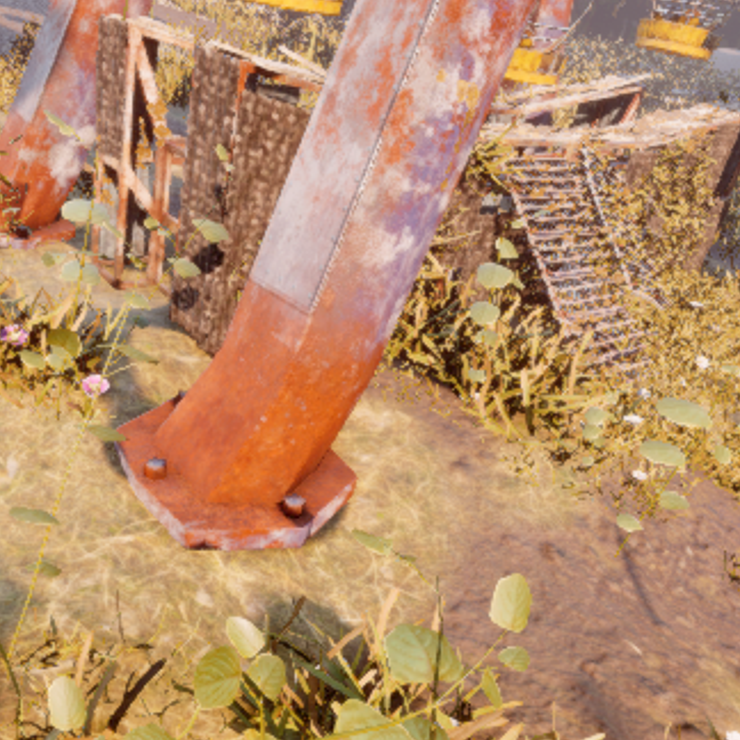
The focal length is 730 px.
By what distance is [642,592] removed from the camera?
795 cm

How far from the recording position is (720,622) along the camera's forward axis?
7.94 m

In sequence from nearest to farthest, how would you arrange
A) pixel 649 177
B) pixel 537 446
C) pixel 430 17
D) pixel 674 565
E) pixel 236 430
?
1. pixel 430 17
2. pixel 236 430
3. pixel 674 565
4. pixel 537 446
5. pixel 649 177

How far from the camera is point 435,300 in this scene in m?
12.8

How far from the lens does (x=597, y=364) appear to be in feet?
39.6

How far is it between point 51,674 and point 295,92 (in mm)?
11450

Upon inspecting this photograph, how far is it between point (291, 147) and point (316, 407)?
3.59 meters

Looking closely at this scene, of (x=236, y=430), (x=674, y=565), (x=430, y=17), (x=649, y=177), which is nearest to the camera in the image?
(x=430, y=17)

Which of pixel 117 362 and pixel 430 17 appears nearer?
pixel 430 17

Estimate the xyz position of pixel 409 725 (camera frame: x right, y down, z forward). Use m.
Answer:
(0.19, 1.91, 4.03)

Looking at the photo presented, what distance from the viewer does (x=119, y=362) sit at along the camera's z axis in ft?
28.8

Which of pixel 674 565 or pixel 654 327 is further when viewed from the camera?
pixel 654 327

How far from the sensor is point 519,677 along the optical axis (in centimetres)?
640

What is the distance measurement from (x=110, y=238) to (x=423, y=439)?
682 cm

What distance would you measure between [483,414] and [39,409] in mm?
5434

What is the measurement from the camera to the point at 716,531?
30.4 ft

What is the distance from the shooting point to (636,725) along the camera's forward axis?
19.7ft

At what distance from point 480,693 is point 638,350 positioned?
8.07 meters

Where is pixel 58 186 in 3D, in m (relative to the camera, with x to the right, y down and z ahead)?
(-5.76, -3.39, 12.74)

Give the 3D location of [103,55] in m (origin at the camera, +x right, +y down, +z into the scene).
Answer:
(-4.08, -4.79, 10.62)

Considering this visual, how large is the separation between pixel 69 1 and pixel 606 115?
14.1 m

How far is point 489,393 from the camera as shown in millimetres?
9966

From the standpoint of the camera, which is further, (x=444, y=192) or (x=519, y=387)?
(x=519, y=387)
